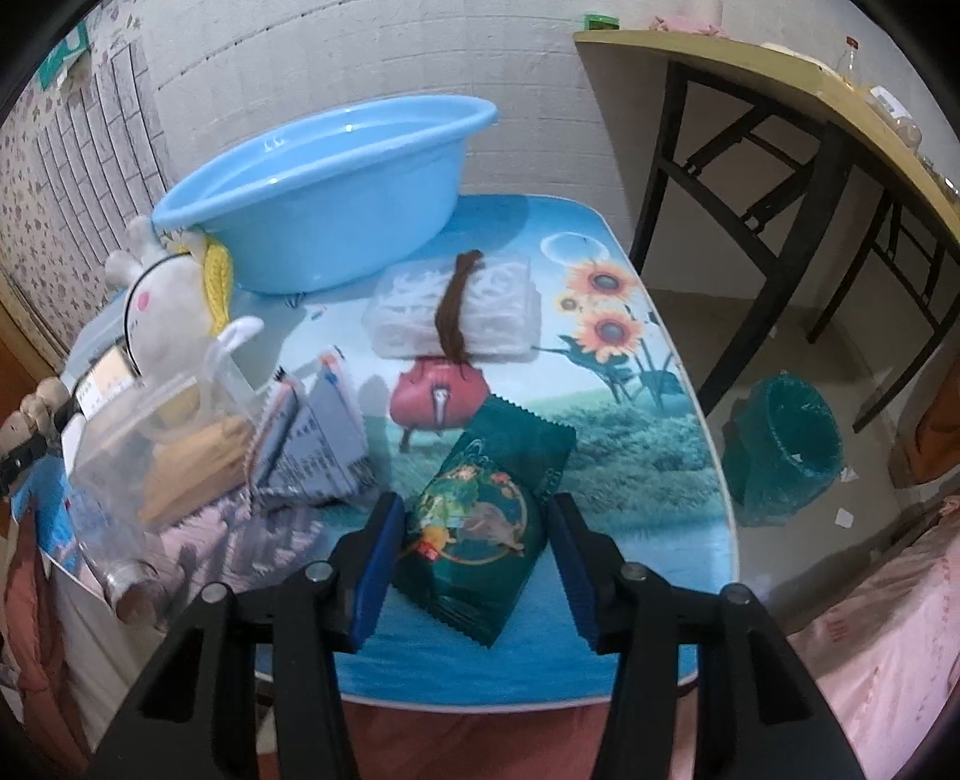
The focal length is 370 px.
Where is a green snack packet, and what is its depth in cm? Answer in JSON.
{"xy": [474, 526], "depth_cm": 10.7}
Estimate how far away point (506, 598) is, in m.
0.103
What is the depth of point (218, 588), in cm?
6.1
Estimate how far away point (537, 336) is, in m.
0.186
